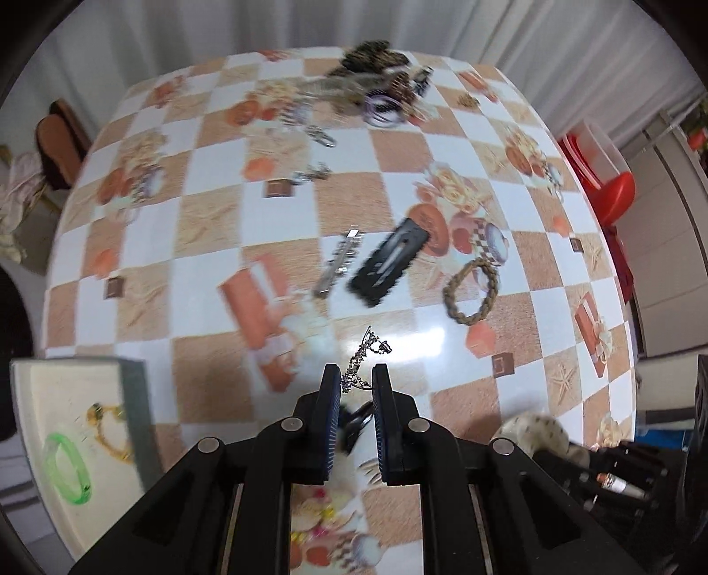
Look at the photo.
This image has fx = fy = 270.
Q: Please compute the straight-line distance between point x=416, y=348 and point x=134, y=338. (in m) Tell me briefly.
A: Roughly 0.230 metres.
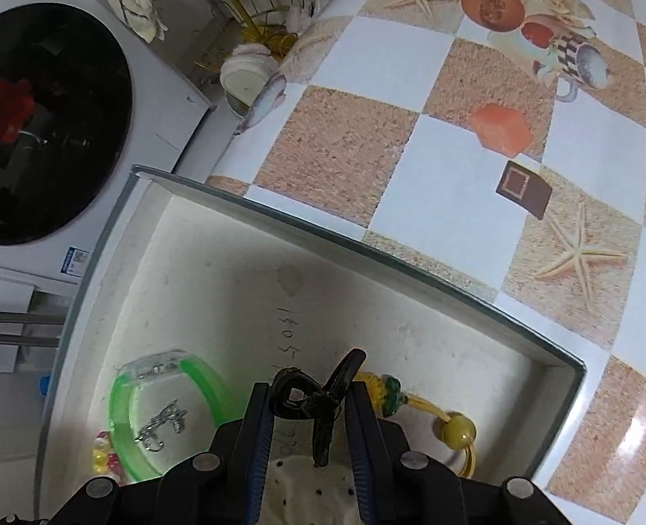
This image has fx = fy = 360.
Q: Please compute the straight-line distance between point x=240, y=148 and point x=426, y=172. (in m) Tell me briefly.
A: Roughly 0.099 metres.
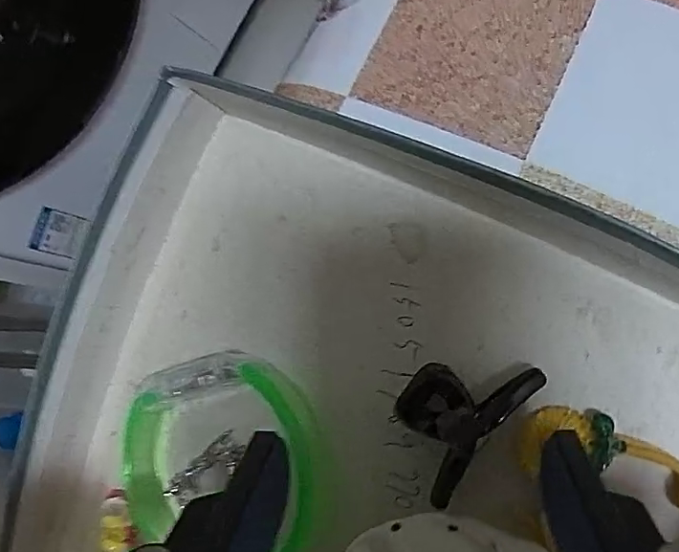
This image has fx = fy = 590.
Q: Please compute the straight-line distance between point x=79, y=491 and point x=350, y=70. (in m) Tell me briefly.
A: Roughly 0.196 metres.
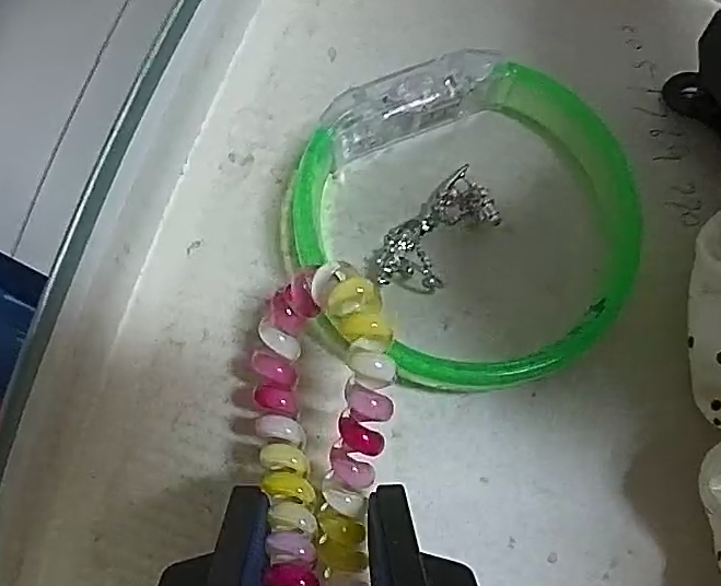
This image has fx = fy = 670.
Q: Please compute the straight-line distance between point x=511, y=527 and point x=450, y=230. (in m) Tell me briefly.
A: Roughly 0.067 metres.
